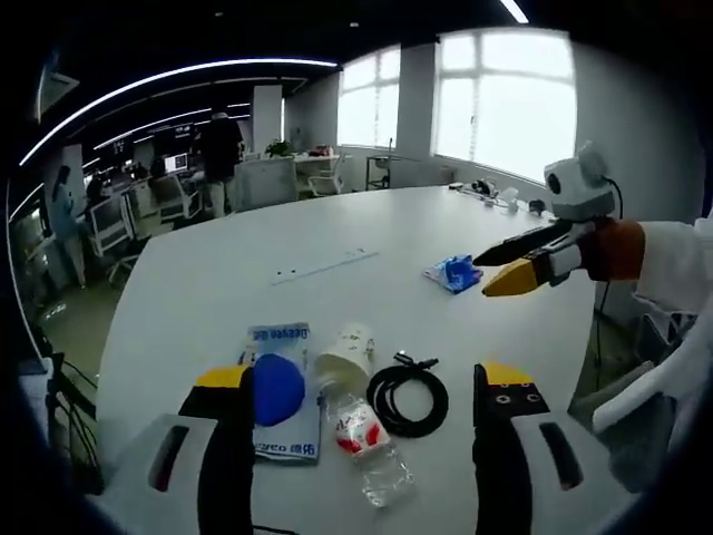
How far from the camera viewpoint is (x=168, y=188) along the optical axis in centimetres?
180.2

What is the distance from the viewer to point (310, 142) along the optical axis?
17.208ft

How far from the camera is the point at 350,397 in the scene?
247 mm

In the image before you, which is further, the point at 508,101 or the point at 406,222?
the point at 508,101

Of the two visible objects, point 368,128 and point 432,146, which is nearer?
point 432,146

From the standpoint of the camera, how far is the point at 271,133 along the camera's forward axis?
192.35 inches

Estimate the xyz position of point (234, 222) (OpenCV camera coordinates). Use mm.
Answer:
(-512, -168, 820)

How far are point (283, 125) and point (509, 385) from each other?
799.0 centimetres

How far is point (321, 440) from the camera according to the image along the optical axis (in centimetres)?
21.6

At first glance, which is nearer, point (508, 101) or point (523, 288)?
point (523, 288)

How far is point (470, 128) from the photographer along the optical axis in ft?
7.111

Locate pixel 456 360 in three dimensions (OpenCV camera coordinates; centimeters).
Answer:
(14.6, 15.2, 33.0)

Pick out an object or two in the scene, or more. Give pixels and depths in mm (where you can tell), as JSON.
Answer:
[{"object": "paper cup", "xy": [344, 353], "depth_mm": 260}, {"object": "coiled black cable", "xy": [408, 395]}, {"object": "clear plastic bottle", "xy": [368, 446]}, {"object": "flat packet", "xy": [292, 438], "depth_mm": 211}, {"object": "white counter", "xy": [334, 240], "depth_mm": 688}, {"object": "thin white strip", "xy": [323, 265], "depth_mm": 563}]

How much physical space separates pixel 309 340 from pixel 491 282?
0.918 ft

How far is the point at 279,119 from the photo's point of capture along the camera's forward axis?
15.871 feet

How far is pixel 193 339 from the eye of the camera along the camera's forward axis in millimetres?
324

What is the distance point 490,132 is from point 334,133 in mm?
3333

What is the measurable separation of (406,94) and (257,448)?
3657mm
